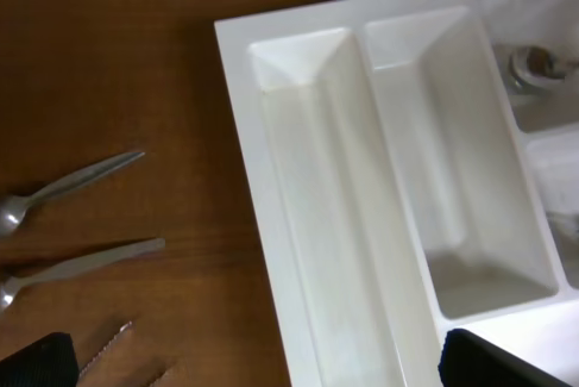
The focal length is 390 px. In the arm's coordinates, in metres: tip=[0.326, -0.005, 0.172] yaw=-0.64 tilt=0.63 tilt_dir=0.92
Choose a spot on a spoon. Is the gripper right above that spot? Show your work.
Spoon: at (2, 216)
Where the gripper would land: (257, 307)
Gap right in the image ≈ -0.181 m
Gap up in the image ≈ 0.062 m
Image right, in the arm's axes = (cos(yaw), sin(yaw)) = (cos(-0.64), sin(-0.64)) = (0.802, -0.597)
Image up, in the arm's axes = (-sin(yaw), cos(yaw)) = (0.597, 0.802)
Move = gap right × image right + gap up × image up = -0.181 × (0.802, -0.597) + 0.062 × (0.597, 0.802) = (-0.108, 0.158) m
Target = tip + move = (0.326, -0.005) + (-0.108, 0.158) = (0.218, 0.153) m
Length of the move = √((-0.108)² + 0.158²) = 0.191 m
Lined up (within 0.02 m)? 0.191 ≥ 0.02, so no
